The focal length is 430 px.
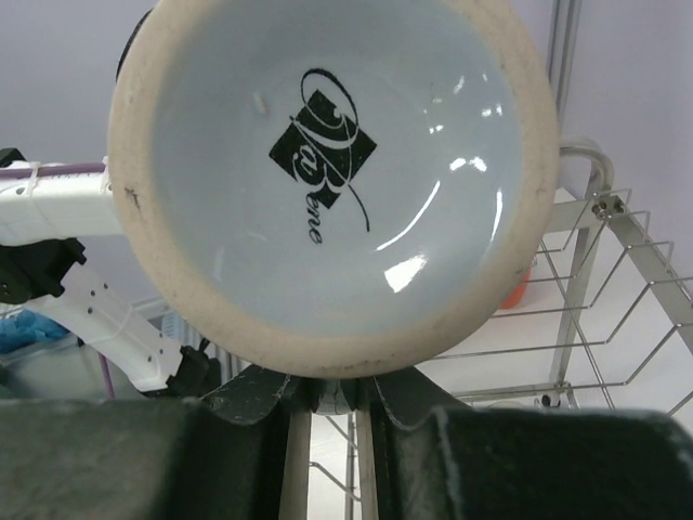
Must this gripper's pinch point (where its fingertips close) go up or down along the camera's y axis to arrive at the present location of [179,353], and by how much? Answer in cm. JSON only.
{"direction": "down", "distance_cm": 10.4}

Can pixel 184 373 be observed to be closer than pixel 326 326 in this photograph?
No

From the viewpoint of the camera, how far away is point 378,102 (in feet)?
0.24

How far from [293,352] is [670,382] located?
0.67 m

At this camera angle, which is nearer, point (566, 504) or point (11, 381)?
point (566, 504)

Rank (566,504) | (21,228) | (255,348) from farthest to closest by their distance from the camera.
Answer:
(21,228) → (255,348) → (566,504)

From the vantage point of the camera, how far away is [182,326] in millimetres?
821

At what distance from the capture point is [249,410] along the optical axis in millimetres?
69

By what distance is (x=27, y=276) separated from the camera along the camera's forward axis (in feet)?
1.33

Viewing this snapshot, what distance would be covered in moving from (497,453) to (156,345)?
58.2 cm

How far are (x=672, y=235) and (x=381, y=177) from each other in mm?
750

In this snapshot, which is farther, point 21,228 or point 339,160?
point 21,228

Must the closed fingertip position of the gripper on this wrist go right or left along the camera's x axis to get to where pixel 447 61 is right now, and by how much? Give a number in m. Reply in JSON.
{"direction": "right", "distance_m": 0.020}

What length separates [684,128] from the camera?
1.853 ft

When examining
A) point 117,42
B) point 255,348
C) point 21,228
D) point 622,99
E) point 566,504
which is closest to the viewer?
point 566,504

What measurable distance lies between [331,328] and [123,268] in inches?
33.94

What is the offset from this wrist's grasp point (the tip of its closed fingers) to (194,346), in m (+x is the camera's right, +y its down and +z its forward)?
(-0.277, 0.132, 0.632)

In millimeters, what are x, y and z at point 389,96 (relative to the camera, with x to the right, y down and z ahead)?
(7, -29, 74)

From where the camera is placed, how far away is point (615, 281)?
0.69 m

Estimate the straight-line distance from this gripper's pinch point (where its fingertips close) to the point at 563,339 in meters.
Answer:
0.40

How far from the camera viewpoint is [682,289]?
0.826 ft

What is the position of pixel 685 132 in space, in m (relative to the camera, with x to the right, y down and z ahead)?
(0.457, -0.176, 0.565)

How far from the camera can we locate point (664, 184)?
627 millimetres

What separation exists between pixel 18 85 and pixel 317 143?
2.353ft

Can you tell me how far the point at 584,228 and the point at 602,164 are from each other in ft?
0.22

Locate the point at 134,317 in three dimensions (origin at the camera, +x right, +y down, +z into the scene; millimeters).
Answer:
(-260, 67, 519)

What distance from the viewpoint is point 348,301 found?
0.08 meters
